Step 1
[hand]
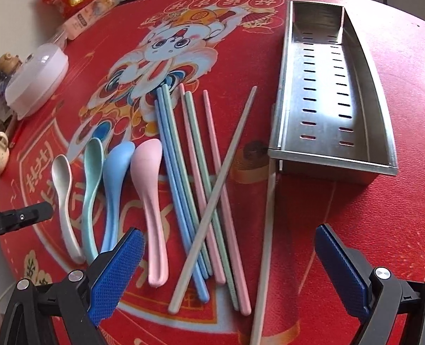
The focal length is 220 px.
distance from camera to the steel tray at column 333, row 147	17.2 cm
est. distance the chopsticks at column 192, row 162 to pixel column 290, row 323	16.0 cm
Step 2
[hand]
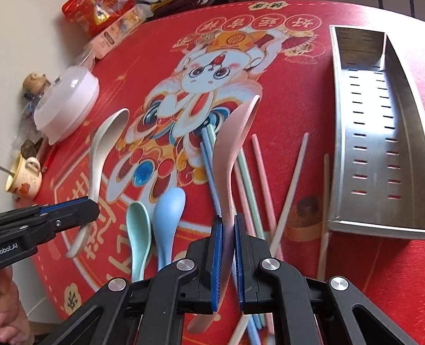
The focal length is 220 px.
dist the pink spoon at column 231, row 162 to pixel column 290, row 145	12.9 cm
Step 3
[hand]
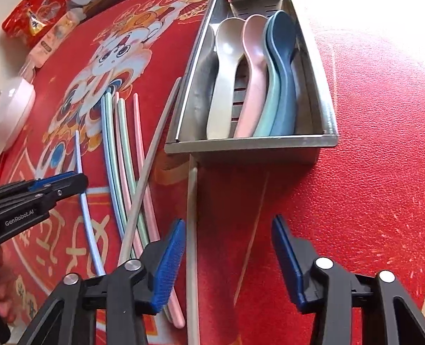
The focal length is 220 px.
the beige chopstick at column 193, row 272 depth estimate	13.1 cm
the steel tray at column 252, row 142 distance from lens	11.0 cm
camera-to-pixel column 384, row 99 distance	12.9 cm
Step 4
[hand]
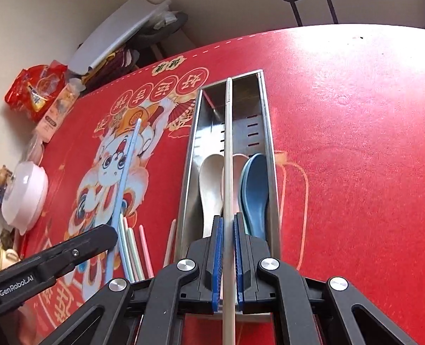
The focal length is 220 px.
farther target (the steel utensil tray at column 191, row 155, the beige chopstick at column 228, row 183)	the steel utensil tray
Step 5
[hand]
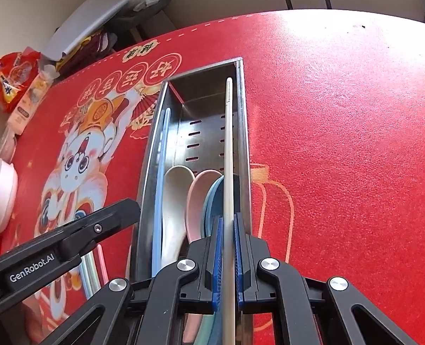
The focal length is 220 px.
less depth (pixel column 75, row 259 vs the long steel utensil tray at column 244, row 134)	pixel column 75, row 259
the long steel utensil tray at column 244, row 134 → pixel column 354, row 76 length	16.4 cm
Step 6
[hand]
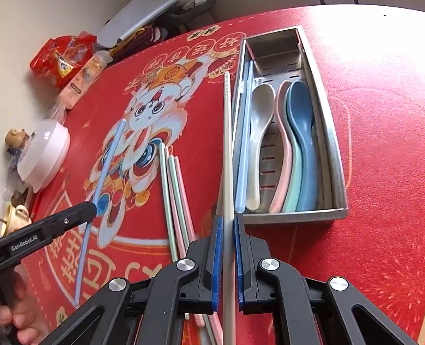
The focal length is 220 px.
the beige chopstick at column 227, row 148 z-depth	15.2 cm
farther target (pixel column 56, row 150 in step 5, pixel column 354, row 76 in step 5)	pixel column 56, row 150 in step 5
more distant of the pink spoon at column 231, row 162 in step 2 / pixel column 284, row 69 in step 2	pixel column 284, row 69 in step 2
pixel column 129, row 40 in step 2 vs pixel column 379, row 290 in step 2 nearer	pixel column 379, row 290 in step 2
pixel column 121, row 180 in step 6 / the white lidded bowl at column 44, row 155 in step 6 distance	31.6 cm
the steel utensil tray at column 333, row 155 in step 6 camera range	14.4 cm
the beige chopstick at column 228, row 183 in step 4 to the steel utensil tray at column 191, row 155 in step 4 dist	11.2 cm
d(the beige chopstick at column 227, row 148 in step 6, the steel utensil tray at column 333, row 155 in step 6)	8.0 cm
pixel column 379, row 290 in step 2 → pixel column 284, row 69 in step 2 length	28.9 cm
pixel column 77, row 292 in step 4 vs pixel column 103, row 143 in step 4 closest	pixel column 77, row 292 in step 4
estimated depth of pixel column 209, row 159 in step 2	24.2 cm
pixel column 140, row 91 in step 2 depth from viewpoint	39.2 cm
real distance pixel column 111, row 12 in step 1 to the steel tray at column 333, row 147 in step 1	87.6 cm
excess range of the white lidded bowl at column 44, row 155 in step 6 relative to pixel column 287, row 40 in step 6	15.7 cm
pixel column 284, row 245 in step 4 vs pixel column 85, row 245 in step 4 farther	pixel column 284, row 245 in step 4
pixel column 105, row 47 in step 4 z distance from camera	79.6 cm
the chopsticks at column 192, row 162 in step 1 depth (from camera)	19.8 cm
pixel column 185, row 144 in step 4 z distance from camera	31.5 cm
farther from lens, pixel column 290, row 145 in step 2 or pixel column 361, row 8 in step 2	pixel column 361, row 8 in step 2
